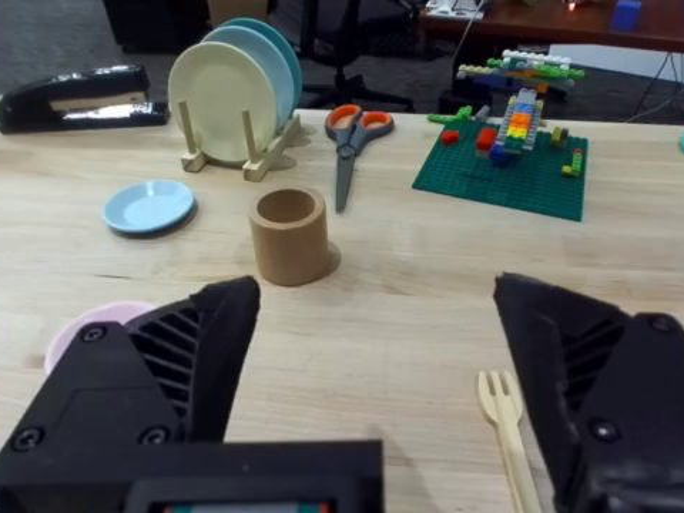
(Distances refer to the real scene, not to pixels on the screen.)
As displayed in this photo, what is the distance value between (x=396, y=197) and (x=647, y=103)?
2.459 meters

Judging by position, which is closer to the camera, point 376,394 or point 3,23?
point 376,394

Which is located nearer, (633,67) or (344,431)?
(344,431)

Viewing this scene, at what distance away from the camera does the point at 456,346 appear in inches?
14.12

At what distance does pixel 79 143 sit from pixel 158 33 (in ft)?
7.877

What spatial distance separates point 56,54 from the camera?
2635 mm

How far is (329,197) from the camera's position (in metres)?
0.502

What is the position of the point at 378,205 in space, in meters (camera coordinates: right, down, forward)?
(0.034, -0.048, 0.488)

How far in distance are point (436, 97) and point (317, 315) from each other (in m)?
2.426

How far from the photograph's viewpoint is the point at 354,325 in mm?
377

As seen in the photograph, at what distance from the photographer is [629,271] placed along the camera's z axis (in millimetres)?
409

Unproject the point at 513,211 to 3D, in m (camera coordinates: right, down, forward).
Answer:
(0.159, -0.042, 0.474)

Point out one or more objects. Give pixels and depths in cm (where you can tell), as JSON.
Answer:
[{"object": "tan container", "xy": [289, 234], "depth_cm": 37.8}, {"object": "wooden fork", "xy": [502, 419], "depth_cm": 31.0}, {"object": "pink plate", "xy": [64, 339]}]

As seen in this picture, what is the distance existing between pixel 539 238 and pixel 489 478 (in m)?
0.227

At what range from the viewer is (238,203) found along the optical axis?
19.59 inches

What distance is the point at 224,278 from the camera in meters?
0.420

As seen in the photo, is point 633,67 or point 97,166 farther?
point 633,67

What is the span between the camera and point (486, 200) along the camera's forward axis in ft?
1.595
